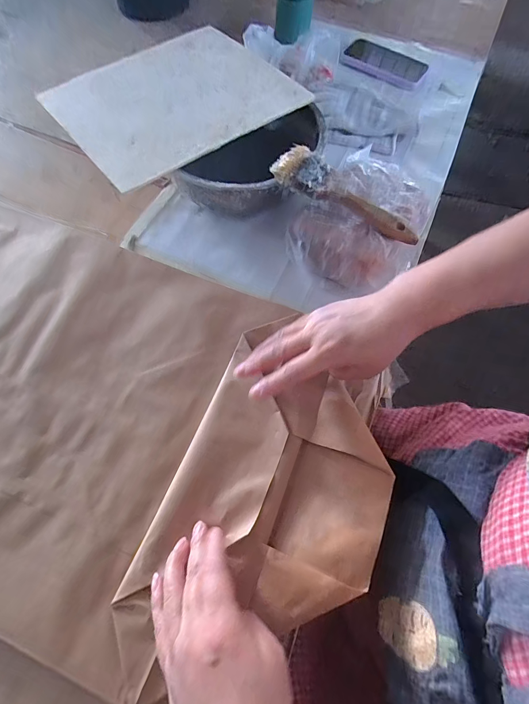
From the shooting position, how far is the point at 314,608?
25.9 cm

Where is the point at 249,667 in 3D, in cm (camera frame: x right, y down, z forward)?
(-0.9, 18.3, 19.8)

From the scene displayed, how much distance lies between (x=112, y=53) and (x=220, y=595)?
2.862 ft

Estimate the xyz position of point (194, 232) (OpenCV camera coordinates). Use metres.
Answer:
(-0.091, -0.157, 0.448)

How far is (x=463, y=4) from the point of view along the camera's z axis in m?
0.764

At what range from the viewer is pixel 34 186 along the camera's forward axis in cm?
48.3

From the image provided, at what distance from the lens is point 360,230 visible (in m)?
0.379

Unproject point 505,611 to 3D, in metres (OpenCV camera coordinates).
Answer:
(0.138, 0.149, 0.196)

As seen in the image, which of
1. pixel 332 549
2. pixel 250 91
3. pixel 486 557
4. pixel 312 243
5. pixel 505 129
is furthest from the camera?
pixel 505 129

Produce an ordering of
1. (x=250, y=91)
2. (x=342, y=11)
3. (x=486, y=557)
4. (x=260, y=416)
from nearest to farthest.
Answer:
(x=486, y=557)
(x=260, y=416)
(x=250, y=91)
(x=342, y=11)

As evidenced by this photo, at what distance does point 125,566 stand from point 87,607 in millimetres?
35

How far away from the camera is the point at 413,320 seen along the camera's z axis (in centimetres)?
28.5

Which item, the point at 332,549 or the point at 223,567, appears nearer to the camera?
the point at 223,567

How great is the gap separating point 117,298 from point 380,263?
293 millimetres

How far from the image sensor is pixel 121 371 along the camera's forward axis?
1.156ft

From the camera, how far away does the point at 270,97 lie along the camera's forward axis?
17.15 inches

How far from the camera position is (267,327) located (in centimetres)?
37.1

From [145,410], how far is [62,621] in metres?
0.169

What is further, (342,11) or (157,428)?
(342,11)

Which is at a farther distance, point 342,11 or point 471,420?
point 342,11

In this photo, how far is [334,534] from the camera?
28.2 centimetres

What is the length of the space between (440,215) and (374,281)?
135.8 cm

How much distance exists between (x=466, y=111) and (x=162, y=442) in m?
0.711
